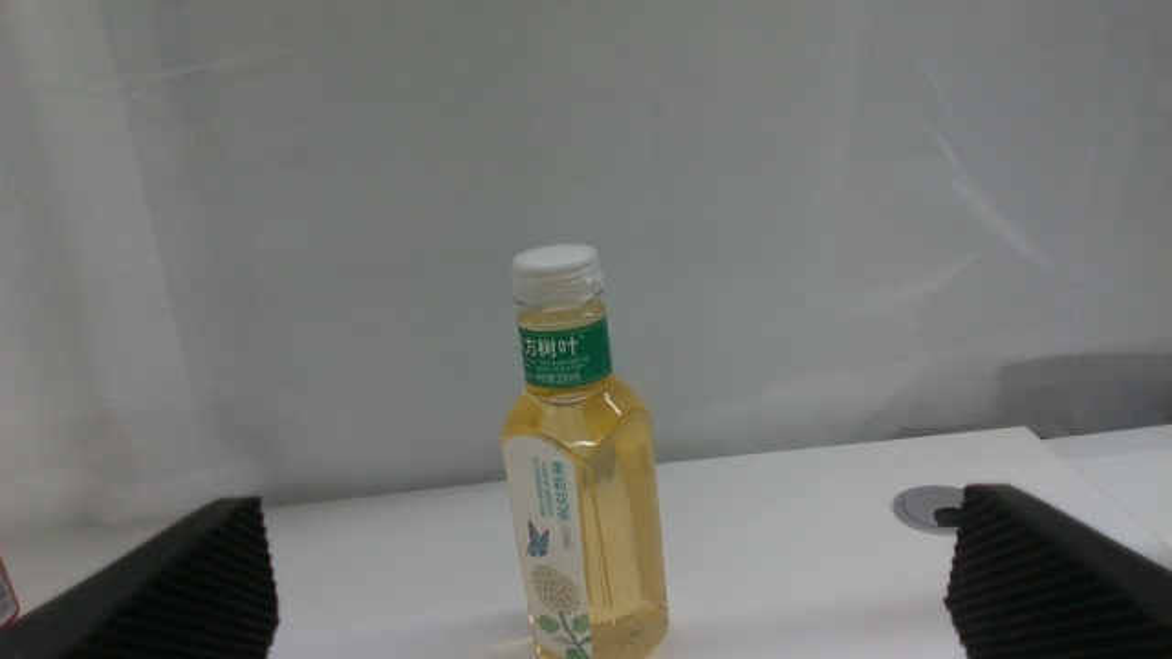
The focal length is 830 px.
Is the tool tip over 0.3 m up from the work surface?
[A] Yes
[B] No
B
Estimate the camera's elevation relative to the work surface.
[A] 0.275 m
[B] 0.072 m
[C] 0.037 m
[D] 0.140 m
A
